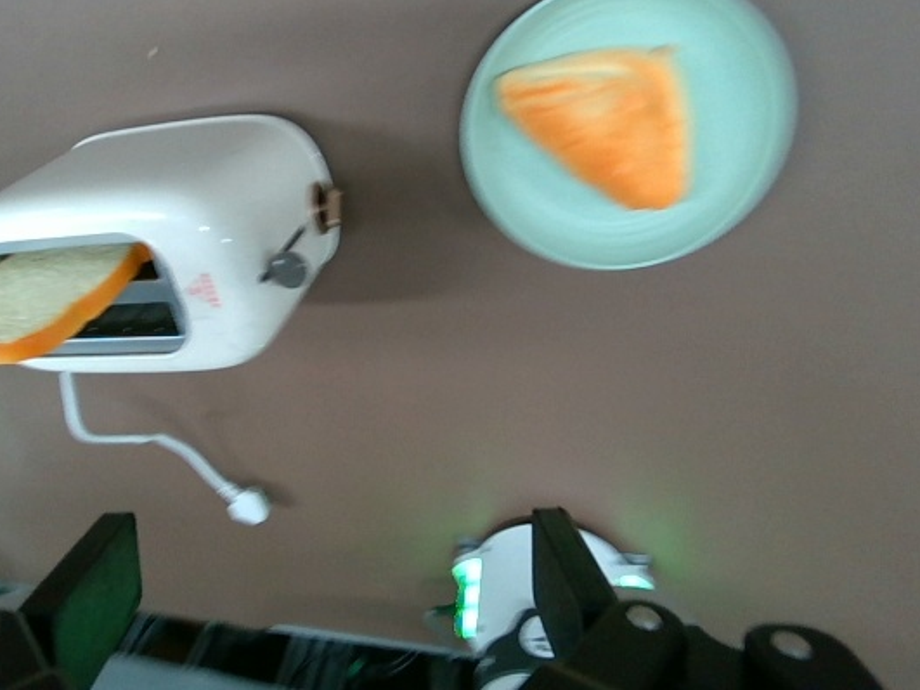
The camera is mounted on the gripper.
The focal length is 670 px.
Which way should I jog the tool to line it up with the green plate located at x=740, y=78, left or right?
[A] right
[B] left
[A]
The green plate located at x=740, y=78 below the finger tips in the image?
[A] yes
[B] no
[B]
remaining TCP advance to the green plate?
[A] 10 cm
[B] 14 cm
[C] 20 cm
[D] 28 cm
[D]
